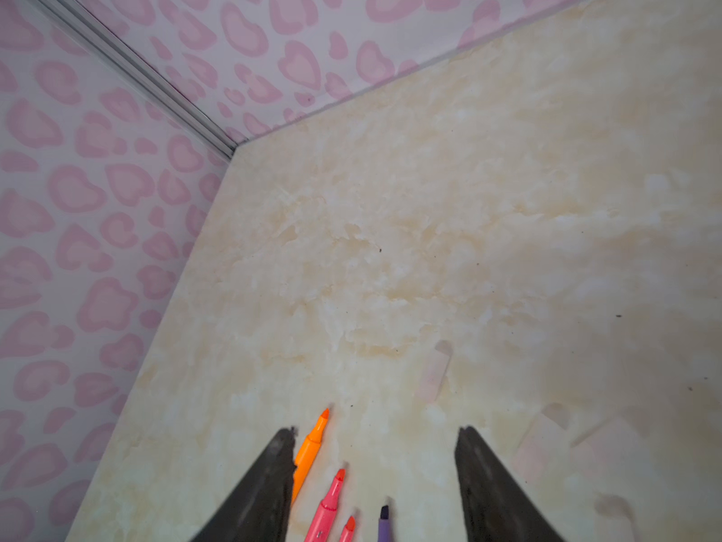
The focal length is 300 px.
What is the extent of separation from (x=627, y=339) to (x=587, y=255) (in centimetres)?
5.8

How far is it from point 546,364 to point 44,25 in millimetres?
797

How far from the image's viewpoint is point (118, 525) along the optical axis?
38.5 cm

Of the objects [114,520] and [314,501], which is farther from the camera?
[114,520]

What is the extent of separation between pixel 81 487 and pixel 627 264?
0.797m

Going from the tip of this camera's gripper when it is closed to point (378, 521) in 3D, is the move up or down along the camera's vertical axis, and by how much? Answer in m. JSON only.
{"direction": "down", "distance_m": 0.114}

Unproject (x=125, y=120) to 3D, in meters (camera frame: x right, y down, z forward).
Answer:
(-0.429, -0.257, 0.573)

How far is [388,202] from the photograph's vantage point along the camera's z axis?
0.341m

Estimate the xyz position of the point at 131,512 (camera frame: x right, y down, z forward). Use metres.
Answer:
(-0.280, 0.276, 0.380)

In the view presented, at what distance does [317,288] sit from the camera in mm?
351

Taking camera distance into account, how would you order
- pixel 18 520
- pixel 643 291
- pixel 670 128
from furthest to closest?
pixel 18 520
pixel 670 128
pixel 643 291

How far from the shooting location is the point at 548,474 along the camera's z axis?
17.6cm

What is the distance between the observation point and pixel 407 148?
358 millimetres

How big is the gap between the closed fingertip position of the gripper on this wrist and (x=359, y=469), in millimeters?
178

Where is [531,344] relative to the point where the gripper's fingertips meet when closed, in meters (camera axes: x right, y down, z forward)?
(0.117, -0.002, 0.113)

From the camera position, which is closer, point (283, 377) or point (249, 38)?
point (283, 377)

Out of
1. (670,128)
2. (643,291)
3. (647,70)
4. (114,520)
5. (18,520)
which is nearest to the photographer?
(643,291)

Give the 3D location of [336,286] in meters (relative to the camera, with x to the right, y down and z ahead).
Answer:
(-0.026, 0.016, 0.335)

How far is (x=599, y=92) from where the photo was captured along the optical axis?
0.250 meters

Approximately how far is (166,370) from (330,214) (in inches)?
13.05

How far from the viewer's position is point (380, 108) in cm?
42.0

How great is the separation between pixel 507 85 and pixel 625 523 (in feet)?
1.121

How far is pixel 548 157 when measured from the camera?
254mm

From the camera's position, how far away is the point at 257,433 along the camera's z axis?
0.317m

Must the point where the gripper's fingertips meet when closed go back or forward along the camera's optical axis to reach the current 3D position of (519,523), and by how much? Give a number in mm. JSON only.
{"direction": "back", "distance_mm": 36}

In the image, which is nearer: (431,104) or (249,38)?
(431,104)

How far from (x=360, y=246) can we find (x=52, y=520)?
644 millimetres
